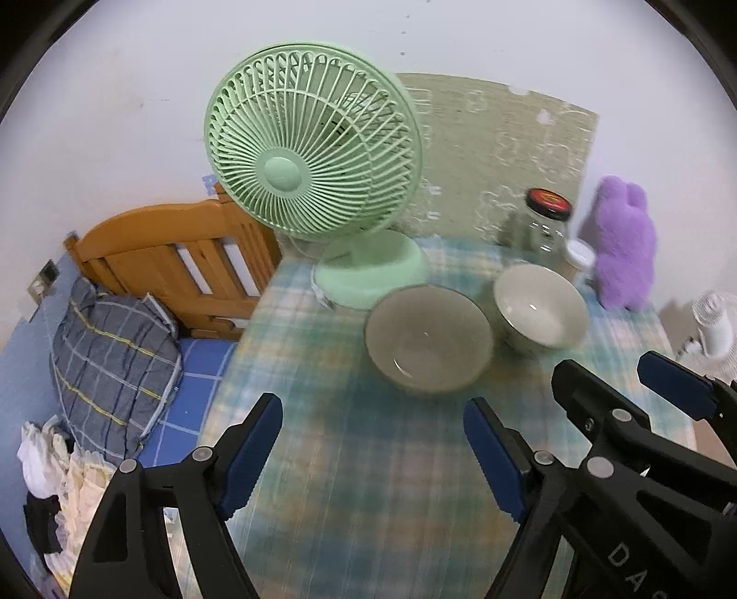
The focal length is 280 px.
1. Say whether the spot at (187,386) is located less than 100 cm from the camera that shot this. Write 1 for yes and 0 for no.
1
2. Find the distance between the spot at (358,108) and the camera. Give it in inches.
About 6.2 in.
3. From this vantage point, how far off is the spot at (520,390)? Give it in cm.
Somewhere near 28.8 cm.
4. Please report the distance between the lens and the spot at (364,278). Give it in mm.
Estimated at 390 mm.
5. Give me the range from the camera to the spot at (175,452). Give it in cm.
Close to 53.5 cm.
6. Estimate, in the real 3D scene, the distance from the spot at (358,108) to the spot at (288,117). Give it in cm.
5.2 cm or so.
